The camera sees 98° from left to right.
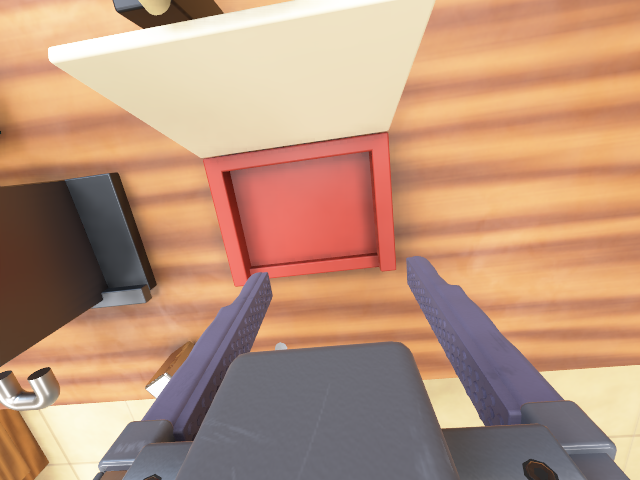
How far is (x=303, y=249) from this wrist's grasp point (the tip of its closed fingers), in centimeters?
15.4

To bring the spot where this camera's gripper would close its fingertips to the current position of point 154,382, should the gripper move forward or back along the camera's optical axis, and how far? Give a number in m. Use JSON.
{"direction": "forward", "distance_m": 0.156}

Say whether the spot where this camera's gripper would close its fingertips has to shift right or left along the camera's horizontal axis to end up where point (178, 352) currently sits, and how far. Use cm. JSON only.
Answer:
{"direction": "left", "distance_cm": 19.0}

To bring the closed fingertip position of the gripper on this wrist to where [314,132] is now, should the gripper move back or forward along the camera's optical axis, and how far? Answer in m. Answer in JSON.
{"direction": "forward", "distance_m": 0.072}

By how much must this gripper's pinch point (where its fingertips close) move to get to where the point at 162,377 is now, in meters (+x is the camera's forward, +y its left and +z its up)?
(0.153, 0.191, -0.135)

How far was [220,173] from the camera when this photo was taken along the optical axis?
27.5 centimetres

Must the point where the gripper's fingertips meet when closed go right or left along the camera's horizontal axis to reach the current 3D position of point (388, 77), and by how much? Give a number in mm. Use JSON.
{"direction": "right", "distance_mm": 32}

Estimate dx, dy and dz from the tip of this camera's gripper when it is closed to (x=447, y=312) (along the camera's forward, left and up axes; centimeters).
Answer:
(-6.1, -3.8, -0.5)

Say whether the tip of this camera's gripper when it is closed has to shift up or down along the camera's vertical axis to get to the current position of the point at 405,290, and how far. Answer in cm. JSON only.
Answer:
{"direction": "down", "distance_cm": 3.9}

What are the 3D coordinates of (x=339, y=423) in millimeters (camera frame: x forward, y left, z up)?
(34, -2, -22)

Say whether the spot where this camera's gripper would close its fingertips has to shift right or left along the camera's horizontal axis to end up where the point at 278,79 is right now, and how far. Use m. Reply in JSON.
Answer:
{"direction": "left", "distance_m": 0.034}

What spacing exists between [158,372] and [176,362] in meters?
0.026

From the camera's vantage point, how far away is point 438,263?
32.5cm

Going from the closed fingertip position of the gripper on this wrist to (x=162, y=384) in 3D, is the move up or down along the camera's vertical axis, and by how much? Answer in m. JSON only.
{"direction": "down", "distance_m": 0.145}

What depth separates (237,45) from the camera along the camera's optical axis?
0.438 ft

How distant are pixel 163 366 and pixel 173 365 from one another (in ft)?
0.089

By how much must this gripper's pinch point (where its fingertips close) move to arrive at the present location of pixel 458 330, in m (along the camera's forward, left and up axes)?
(-0.071, -0.037, -0.009)

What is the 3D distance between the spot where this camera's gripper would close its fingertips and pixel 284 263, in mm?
163

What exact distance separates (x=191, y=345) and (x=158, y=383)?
0.056 meters

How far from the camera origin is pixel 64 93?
0.944ft
